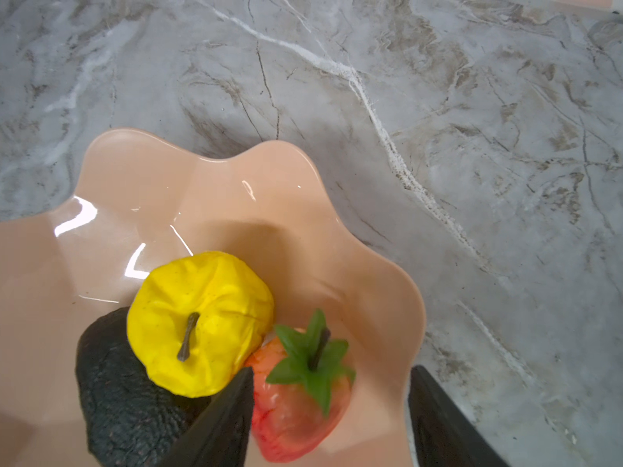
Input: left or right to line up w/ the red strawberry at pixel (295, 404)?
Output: left
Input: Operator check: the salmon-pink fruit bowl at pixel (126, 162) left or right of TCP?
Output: left
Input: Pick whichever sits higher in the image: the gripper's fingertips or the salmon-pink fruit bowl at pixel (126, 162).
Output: the salmon-pink fruit bowl at pixel (126, 162)
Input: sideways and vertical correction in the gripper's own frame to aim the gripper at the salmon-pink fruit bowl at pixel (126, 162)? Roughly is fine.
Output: left 11cm; up 5cm
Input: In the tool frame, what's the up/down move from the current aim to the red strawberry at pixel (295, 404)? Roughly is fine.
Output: down 3cm
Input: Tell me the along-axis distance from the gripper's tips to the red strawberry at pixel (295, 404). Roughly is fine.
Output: 1cm
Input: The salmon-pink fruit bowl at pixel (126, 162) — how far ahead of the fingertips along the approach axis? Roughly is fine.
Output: 8cm
